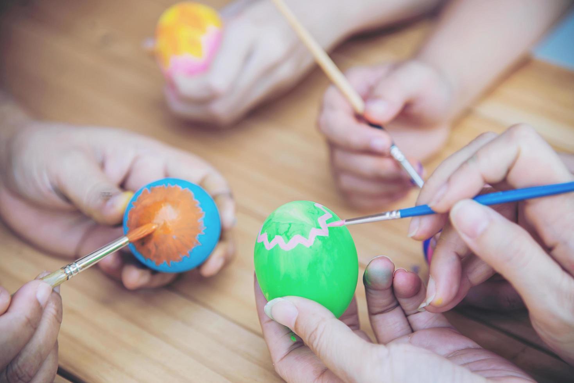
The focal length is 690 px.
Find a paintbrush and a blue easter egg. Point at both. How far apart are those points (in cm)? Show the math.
Paintbrush: at (97, 255), depth: about 29.6 cm
Blue easter egg: at (174, 225), depth: about 31.7 cm
Gap in the image plane: about 3.2 cm
Depth gap = 31.7 - 29.6 = 2.1 cm
Distance = sqrt(gap in the image plane^2 + depth gap^2) = sqrt(3.2^2 + 2.1^2) = 3.8 cm
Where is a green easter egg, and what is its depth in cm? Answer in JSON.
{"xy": [306, 256], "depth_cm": 29.1}
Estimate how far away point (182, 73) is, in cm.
40.2
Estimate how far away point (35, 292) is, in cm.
27.9
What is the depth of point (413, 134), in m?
0.399
